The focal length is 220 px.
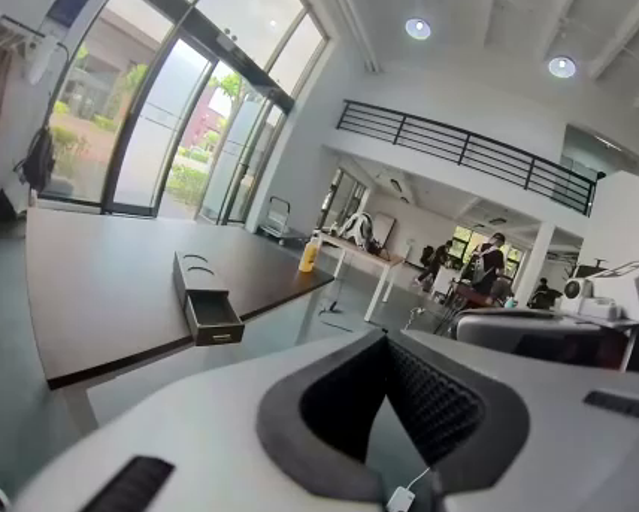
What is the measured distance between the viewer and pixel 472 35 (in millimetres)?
2724

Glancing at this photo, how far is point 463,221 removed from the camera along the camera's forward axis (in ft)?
21.536

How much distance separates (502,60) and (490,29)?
846 millimetres

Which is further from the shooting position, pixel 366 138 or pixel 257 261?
pixel 366 138

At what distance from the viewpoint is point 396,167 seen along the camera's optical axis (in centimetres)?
424.3

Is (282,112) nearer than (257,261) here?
No

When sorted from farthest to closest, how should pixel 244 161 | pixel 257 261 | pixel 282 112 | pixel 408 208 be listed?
1. pixel 408 208
2. pixel 282 112
3. pixel 244 161
4. pixel 257 261

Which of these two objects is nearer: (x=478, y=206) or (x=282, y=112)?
(x=282, y=112)

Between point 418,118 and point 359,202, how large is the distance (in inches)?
150.97

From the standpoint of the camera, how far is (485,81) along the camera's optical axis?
319.1 centimetres

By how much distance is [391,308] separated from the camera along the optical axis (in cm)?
325.6

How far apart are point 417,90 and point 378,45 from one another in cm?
164.6

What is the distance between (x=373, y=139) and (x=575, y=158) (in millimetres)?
5994

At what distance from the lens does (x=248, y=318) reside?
714 millimetres

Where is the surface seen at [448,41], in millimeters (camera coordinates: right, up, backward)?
(2754, 5073, -3225)

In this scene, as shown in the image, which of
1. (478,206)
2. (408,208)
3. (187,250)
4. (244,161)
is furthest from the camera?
(408,208)

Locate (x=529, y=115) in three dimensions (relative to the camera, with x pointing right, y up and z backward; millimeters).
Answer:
(4450, 3000, -2899)

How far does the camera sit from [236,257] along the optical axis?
1109 millimetres

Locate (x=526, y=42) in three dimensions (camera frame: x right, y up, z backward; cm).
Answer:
(417.7, 456.5, -212.0)

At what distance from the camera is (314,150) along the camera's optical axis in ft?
15.675

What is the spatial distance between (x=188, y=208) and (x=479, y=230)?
8.150 meters

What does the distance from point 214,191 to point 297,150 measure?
190.0 cm

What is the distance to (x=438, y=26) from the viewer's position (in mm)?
2954
